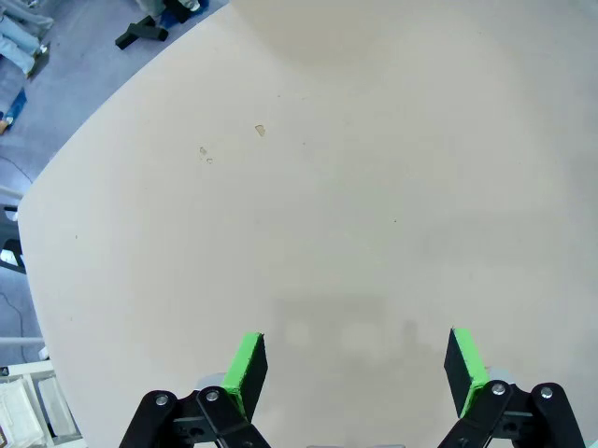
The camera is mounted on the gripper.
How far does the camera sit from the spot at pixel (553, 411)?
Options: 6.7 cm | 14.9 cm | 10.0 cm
6.7 cm
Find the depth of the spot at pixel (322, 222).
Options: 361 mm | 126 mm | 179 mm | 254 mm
254 mm
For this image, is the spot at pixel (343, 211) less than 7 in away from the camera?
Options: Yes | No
No
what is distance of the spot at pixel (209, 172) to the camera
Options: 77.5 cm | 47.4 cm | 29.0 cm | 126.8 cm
29.0 cm
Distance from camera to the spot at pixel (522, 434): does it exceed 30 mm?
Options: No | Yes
Yes
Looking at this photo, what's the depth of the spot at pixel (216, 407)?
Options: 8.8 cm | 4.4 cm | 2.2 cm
8.8 cm
